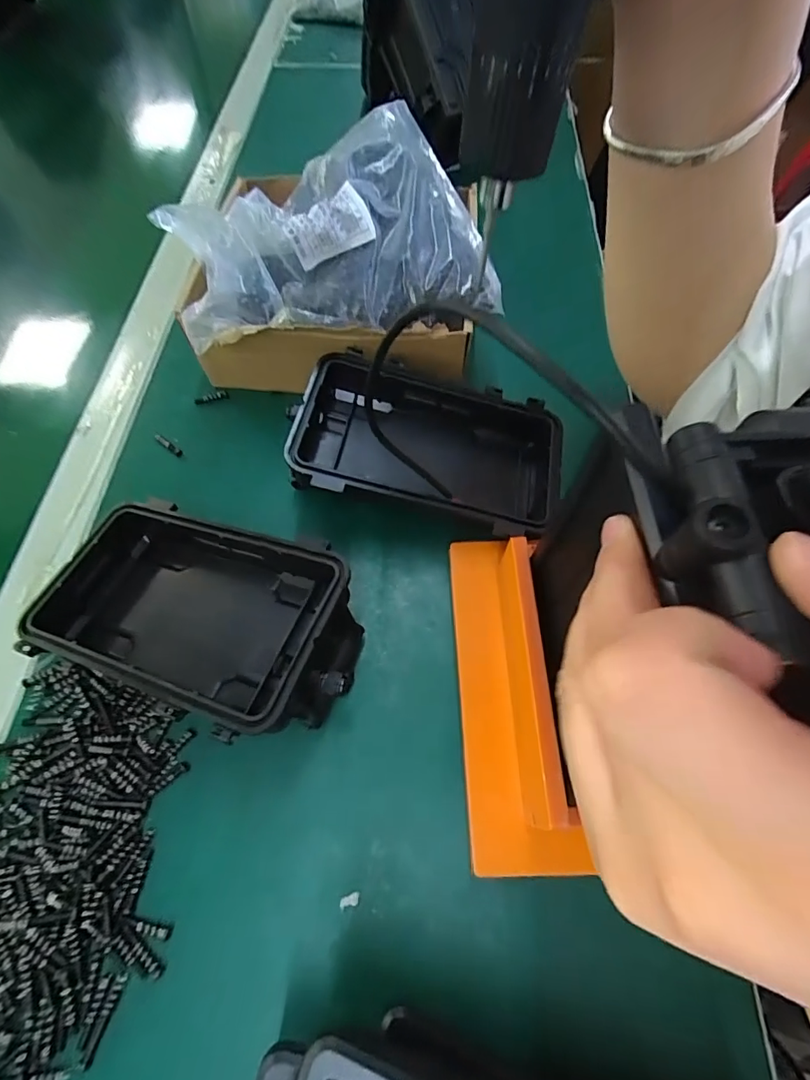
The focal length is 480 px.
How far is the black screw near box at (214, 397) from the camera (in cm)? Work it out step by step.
Endpoints: (194, 403), (228, 393)
True span ~ 2.9 cm
Span in pixels = sqrt((228 - 194)**2 + (403 - 393)**2) = 35 px
Depth = focal length * true span / span in pixels = 480 * 2.9 / 35 = 39.8 cm
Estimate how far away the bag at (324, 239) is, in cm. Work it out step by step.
Endpoints: (182, 321), (460, 197)
True span ~ 21.3 cm
Span in pixels = sqrt((460 - 182)**2 + (321 - 197)**2) = 304 px
Depth = focal length * true span / span in pixels = 480 * 21.3 / 304 = 33.6 cm
